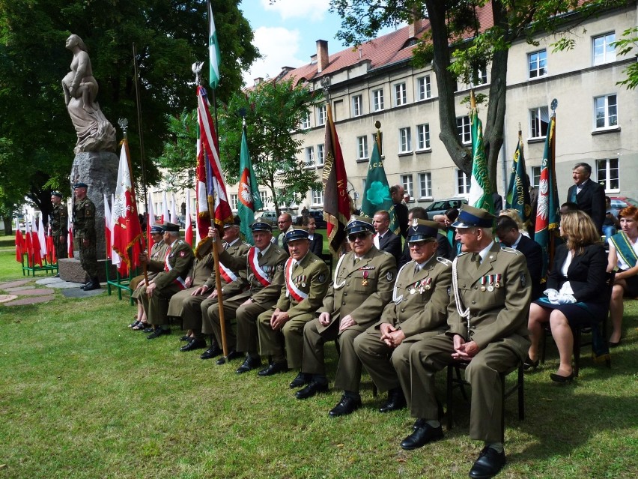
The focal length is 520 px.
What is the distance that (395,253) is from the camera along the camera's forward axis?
6.95m

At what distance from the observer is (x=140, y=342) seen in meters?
6.99

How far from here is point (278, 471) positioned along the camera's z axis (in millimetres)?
3518

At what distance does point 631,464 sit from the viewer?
10.9ft

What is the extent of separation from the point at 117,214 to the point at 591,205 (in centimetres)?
716

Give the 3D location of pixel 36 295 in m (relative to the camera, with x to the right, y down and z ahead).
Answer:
(-5.87, 1.17, 10.80)

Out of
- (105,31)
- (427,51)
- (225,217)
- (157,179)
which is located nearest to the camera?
(225,217)

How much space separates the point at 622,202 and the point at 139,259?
17.3 meters

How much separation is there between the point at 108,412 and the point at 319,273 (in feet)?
7.83

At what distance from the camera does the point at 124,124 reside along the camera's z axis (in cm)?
783

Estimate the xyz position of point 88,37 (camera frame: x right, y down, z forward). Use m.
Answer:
(-8.53, -7.49, 19.30)

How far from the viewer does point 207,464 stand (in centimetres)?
364

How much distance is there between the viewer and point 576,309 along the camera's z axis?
4.78 meters

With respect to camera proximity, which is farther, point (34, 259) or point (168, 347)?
point (34, 259)

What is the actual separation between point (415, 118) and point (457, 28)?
20.6 meters

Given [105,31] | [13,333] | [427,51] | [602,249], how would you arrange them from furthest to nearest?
[105,31] → [427,51] → [13,333] → [602,249]

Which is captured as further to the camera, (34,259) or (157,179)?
(157,179)

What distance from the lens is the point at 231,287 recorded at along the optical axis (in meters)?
6.55

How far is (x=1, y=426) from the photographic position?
176 inches

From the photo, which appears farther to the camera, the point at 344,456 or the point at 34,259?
the point at 34,259

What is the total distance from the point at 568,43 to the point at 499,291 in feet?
26.5

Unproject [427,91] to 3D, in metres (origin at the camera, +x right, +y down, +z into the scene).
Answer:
(6.80, -9.27, 32.72)

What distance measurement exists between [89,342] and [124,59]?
1520 cm
